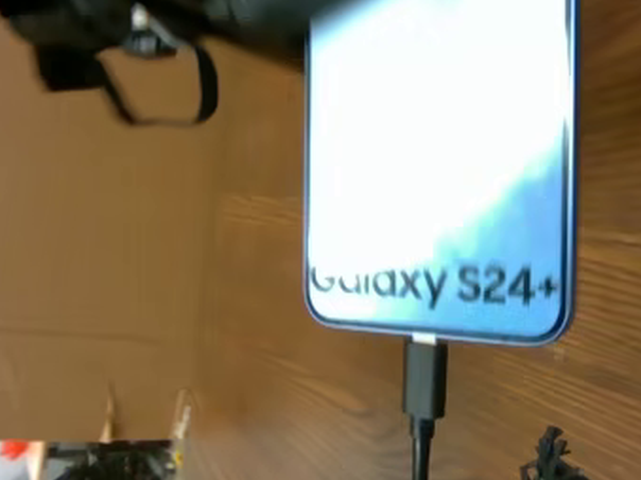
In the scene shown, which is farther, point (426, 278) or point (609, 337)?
point (609, 337)

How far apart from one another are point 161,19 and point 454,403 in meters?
0.313

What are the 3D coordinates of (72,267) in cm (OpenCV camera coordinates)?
(-33.1, 3.8, 83.0)

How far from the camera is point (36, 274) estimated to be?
808mm

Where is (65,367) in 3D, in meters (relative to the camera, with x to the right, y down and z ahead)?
(-0.345, 0.173, 0.832)

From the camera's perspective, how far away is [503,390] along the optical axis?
376 mm

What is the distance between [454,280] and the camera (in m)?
0.148

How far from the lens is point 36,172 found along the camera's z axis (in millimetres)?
800

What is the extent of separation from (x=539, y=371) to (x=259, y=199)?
0.476 metres

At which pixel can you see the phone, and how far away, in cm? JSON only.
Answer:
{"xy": [437, 133], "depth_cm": 15.2}

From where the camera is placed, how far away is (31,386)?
2.665 ft

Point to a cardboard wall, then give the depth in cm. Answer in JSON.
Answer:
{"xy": [21, 265], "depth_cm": 79.8}

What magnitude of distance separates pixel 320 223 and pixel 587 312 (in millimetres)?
222

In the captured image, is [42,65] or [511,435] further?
[511,435]

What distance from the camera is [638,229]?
12.28 inches

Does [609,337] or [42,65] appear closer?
[42,65]

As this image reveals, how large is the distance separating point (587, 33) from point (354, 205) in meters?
0.268

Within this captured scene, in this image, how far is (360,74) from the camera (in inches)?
6.53

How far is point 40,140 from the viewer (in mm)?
799
